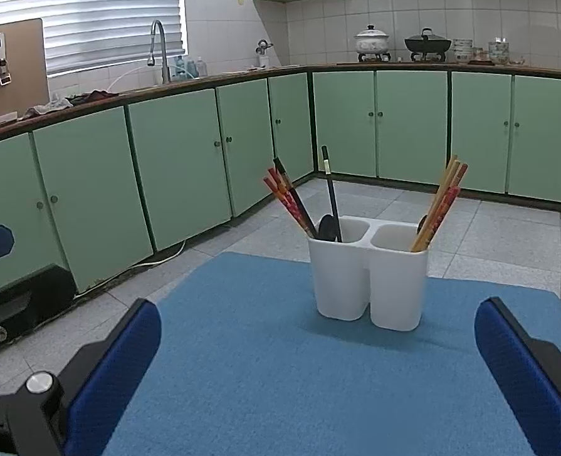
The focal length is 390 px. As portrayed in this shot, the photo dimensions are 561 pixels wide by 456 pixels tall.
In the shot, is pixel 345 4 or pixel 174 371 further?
pixel 345 4

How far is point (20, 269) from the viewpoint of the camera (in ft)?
3.971

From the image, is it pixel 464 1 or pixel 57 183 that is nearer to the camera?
pixel 57 183

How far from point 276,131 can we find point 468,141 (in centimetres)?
111.8

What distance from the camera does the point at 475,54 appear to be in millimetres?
1830

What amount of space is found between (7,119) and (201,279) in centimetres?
120.2

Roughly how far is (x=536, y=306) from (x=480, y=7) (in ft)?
7.629

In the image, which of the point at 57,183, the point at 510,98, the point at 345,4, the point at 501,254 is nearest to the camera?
the point at 57,183

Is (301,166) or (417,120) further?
(301,166)

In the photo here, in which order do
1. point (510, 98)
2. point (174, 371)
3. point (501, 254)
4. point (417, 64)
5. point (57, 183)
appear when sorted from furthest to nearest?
point (417, 64)
point (510, 98)
point (501, 254)
point (57, 183)
point (174, 371)

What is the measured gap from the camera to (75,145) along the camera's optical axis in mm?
1302

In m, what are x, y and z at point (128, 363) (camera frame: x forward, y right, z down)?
(0.098, -0.043, 0.039)

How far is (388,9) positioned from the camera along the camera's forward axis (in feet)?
7.628

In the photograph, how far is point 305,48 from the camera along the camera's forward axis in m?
2.856

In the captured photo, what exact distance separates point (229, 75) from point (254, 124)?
308 millimetres

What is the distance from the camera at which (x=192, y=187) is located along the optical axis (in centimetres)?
179.0

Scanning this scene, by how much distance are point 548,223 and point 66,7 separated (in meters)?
2.754

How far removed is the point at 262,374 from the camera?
0.433m

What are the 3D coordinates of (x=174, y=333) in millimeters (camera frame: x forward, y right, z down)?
(513, -150, 149)

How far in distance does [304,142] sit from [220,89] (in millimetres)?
838

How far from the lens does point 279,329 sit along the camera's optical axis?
506mm

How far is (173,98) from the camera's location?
1600mm

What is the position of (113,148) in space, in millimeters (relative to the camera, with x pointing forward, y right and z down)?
(1440, -687, -308)
